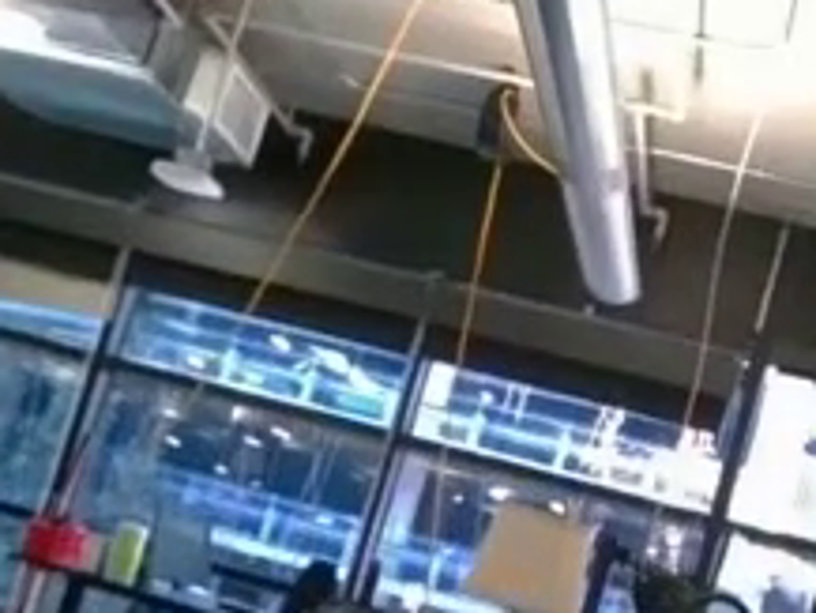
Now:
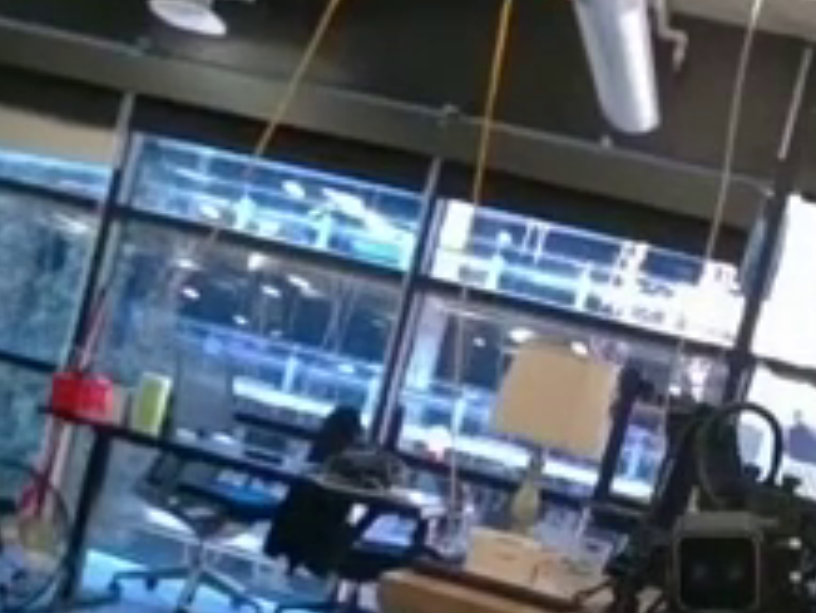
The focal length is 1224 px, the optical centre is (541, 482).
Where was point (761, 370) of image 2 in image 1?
[737, 537]
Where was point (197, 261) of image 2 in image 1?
[181, 410]
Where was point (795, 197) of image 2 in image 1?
[771, 368]
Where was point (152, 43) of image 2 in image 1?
[150, 203]
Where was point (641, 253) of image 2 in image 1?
[619, 418]
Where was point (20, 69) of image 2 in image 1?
[21, 223]
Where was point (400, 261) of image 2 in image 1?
[382, 417]
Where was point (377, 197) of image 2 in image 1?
[362, 355]
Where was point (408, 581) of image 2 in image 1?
out of view
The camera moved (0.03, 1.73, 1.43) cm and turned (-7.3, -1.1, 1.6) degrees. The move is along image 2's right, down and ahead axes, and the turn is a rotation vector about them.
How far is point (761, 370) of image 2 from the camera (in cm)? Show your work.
Same point in image 1: (737, 537)
Lens distortion: small
With the camera's turn undone = (737, 537) rotated by (7.3, 1.1, -1.6) degrees = (761, 375)
Shift in y = 375 - 370 = 5 px, too small to triangulate
Depth by eye: about 460.1 cm
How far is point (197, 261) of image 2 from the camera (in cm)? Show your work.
Same point in image 1: (181, 410)
Lens distortion: small
With the camera's turn undone = (181, 410) rotated by (7.3, 1.1, -1.6) degrees = (197, 262)
Shift in y = 262 - 261 = 1 px, too small to triangulate
Depth by eye: about 487.6 cm
